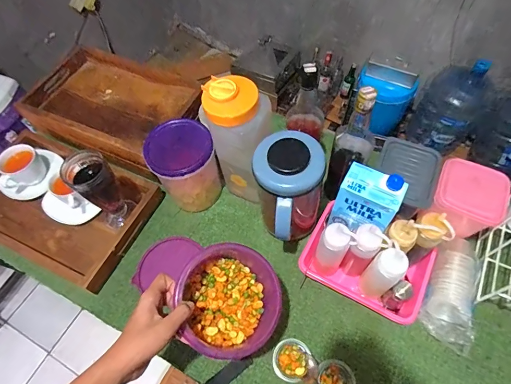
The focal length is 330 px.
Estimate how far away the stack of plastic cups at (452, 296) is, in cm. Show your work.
Opposite edges: (464, 239), (457, 353)
Real span ≈ 20.5 cm
Span in pixels = √((464 - 457)² + (353 - 239)²) = 114 px
Depth = focal length · real span / span in pixels = 330 · 20.5 / 114 = 59.3 cm
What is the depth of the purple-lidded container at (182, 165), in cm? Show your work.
Opposite edges: (185, 118), (185, 211)
Real span ≈ 19.3 cm
Span in pixels = 211 - 118 = 93 px
Depth = focal length · real span / span in pixels = 330 · 19.3 / 93 = 68.5 cm
